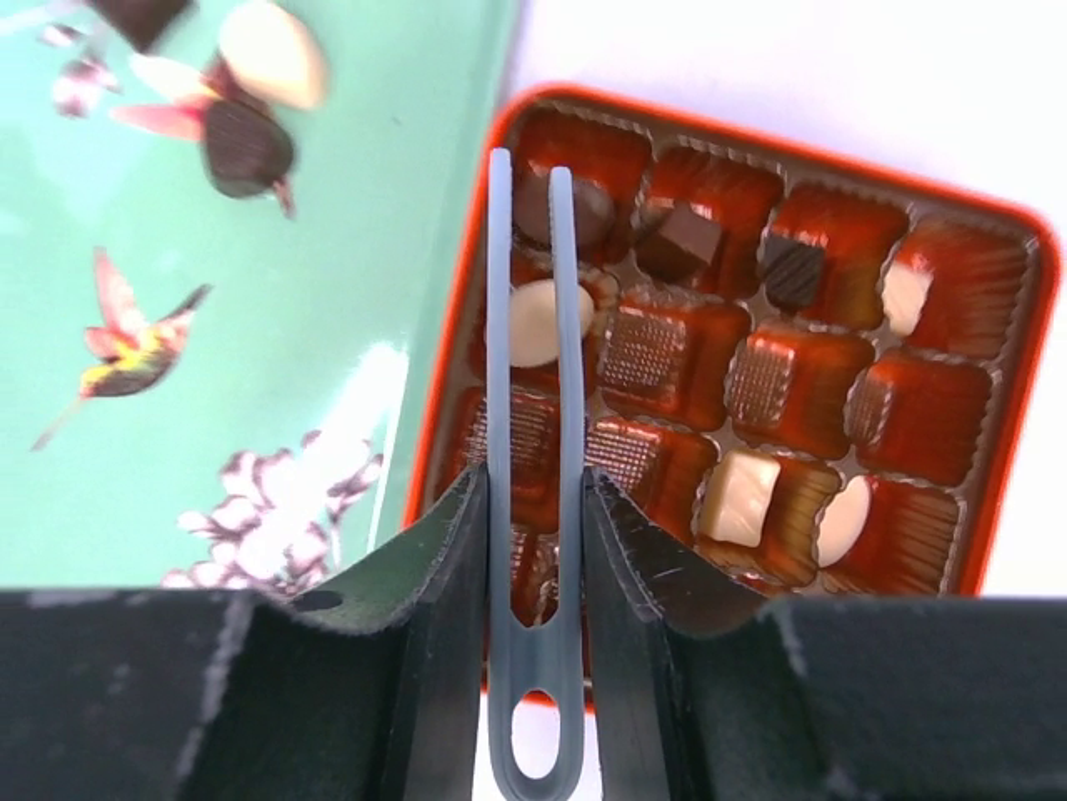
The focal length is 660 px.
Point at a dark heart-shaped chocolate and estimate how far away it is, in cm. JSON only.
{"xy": [250, 154], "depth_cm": 21.5}
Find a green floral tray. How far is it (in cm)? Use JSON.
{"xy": [250, 346], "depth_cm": 23.5}
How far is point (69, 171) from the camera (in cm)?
22.5
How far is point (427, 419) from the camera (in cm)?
18.8
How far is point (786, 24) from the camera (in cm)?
24.6
